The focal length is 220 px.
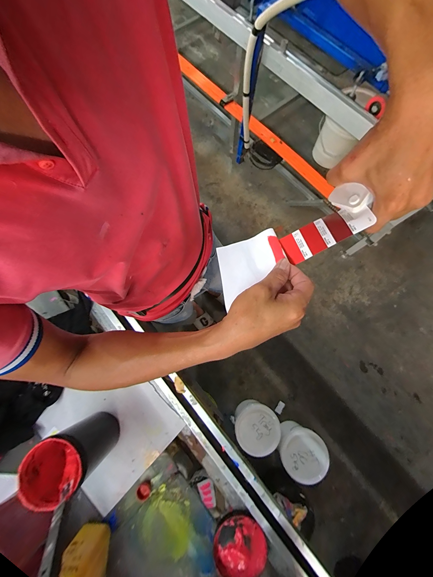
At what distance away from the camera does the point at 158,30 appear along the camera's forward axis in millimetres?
213

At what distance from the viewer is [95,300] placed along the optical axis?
411 millimetres

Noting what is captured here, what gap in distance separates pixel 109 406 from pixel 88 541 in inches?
8.74

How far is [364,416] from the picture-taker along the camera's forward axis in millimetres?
1197

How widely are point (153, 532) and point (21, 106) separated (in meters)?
0.705

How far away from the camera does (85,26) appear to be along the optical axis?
16.7 centimetres

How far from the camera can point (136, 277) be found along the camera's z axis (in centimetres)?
37.8

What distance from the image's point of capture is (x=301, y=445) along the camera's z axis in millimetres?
986

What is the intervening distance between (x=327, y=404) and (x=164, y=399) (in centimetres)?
106.1

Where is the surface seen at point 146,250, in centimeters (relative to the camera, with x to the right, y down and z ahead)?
(-10.5, -5.7, 33.7)

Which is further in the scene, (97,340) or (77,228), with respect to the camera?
(97,340)

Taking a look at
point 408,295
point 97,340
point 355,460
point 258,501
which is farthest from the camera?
point 408,295

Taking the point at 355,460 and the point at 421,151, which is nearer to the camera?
the point at 421,151

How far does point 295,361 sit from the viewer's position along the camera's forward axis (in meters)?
1.303

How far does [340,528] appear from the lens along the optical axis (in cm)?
101.1

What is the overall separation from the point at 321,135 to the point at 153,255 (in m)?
1.671

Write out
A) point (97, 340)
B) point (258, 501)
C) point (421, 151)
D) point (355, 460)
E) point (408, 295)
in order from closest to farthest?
point (421, 151), point (97, 340), point (258, 501), point (355, 460), point (408, 295)

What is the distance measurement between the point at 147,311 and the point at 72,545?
1.380 ft

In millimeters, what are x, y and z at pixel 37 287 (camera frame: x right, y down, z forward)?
(-177, -1, 222)

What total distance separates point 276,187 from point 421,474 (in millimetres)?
1769

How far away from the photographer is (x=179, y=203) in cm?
34.6

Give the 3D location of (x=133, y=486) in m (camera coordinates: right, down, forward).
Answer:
(-0.182, 0.432, 0.486)

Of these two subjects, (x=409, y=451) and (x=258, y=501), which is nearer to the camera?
(x=258, y=501)
